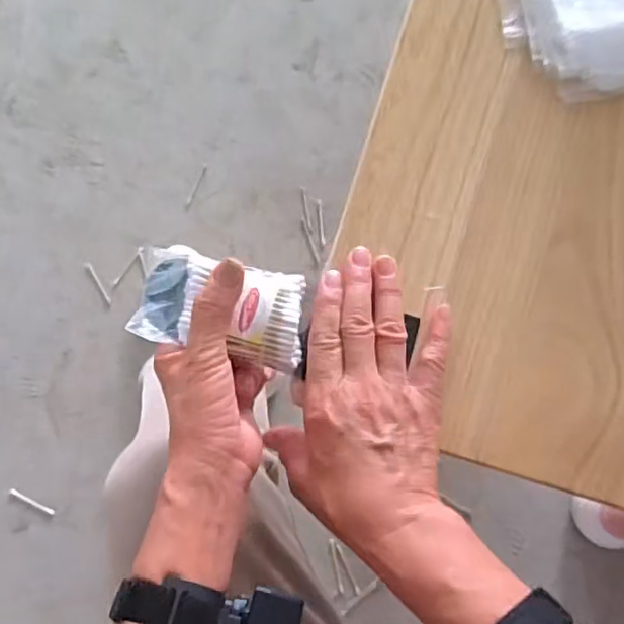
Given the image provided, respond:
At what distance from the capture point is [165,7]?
1026mm

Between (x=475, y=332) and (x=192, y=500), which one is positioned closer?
(x=192, y=500)

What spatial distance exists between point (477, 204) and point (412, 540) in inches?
8.91

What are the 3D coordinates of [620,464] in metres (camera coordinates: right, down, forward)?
(0.185, 0.095, 0.387)

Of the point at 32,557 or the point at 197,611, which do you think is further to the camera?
the point at 32,557

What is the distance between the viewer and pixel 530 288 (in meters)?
0.41

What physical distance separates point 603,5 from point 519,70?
2.39 inches

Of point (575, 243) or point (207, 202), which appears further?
point (207, 202)

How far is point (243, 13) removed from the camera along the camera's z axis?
1.03m

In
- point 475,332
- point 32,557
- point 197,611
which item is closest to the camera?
point 197,611

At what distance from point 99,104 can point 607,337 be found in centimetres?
85.0

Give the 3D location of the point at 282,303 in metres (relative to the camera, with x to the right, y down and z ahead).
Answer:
(-0.020, -0.004, 0.384)

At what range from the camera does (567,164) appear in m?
0.44

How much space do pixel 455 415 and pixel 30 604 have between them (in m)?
0.72

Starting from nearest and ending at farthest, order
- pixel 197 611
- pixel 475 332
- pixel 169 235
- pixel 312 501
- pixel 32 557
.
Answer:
pixel 197 611 → pixel 312 501 → pixel 475 332 → pixel 32 557 → pixel 169 235

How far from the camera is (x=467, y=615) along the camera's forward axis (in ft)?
0.94

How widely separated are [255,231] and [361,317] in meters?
0.59

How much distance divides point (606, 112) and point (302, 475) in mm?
312

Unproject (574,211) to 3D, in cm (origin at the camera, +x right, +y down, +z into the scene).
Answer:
(16.9, -6.3, 43.1)

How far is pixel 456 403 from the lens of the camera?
0.39 metres

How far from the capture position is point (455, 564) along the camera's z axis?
0.30m

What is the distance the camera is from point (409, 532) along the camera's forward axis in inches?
12.50

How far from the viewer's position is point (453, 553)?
12.19 inches
